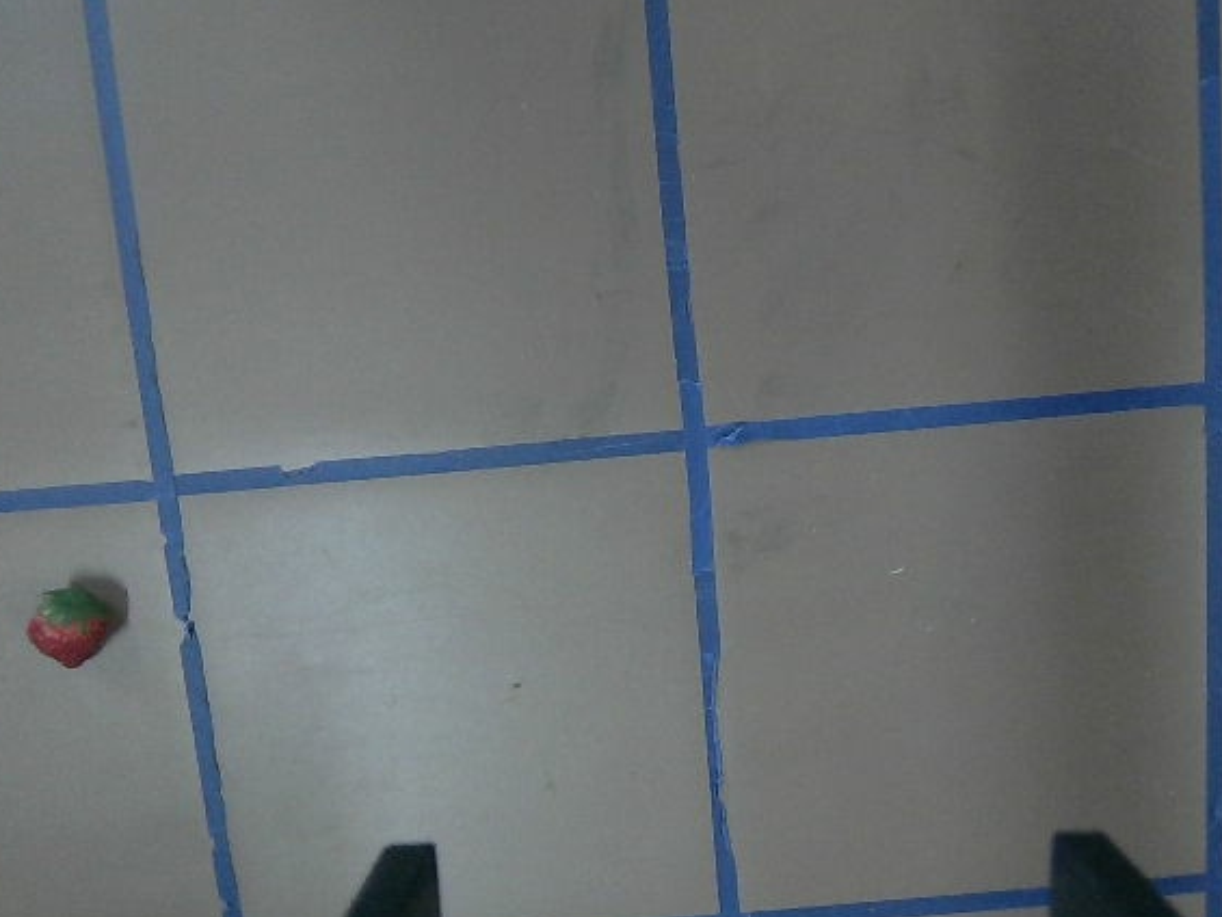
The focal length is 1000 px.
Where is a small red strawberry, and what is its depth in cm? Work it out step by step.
Position in the image: (70, 626)
Opposite edges: (52, 656), (88, 592)
Apparent span = √((88 − 52)² + (656 − 592)²) = 73 px
Real span ≈ 3.1 cm
Depth = focal length × real span ÷ apparent span = 1000 × 3.1 ÷ 73 = 42.5 cm
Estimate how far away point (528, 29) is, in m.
0.434
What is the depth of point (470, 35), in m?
0.435
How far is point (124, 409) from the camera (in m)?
0.456
